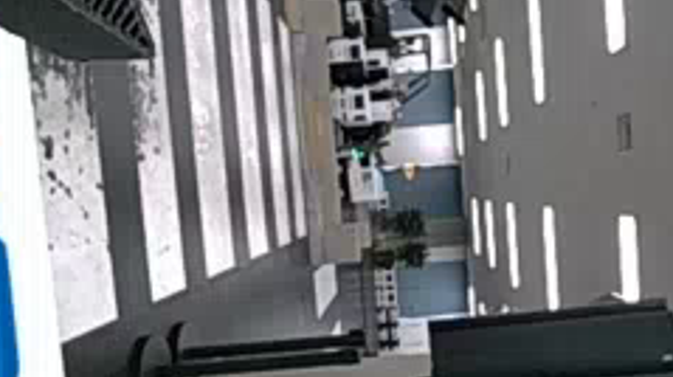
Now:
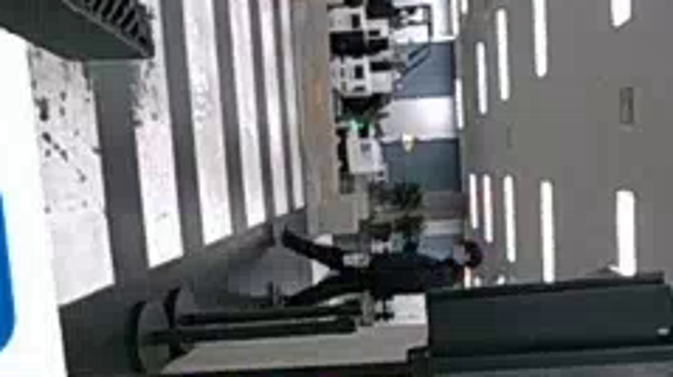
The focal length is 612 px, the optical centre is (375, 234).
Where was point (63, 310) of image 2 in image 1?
[66, 347]
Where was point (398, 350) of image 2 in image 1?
out of view
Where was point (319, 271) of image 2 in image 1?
[322, 301]
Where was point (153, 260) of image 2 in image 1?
[156, 294]
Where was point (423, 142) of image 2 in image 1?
[424, 169]
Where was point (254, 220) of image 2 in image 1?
[257, 251]
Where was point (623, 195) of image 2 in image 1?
[625, 220]
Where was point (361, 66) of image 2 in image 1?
[361, 95]
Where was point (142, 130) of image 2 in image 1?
[145, 165]
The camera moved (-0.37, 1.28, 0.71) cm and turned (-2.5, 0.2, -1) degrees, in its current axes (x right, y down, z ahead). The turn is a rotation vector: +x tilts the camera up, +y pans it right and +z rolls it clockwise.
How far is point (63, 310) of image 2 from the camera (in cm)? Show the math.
In image 1: (66, 347)
Lens distortion: small
With the camera's turn undone = (66, 347) rotated by (2.5, -0.2, 1) degrees = (64, 314)
Parallax in y = 314 - 310 = 4 px, too small to triangulate
Depth by eye ≈ 198.4 cm
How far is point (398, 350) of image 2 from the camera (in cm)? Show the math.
In image 1: out of view, so can't triangulate
Depth by eye ≈ 278.1 cm
